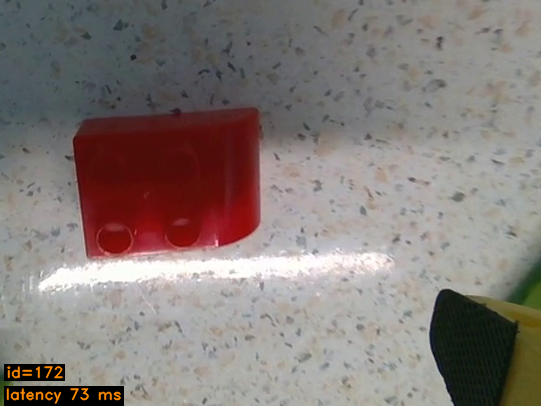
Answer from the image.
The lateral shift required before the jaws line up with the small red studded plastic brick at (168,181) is 10 mm left.
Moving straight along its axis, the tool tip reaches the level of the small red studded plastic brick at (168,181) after 30 mm.
